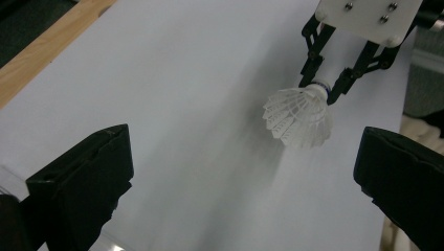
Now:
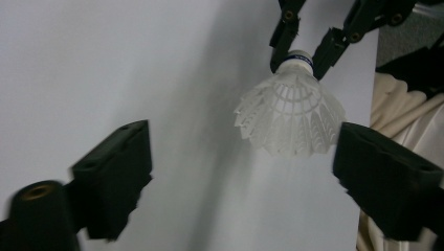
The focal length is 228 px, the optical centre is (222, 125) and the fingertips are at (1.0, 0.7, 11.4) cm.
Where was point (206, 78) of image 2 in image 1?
[249, 98]
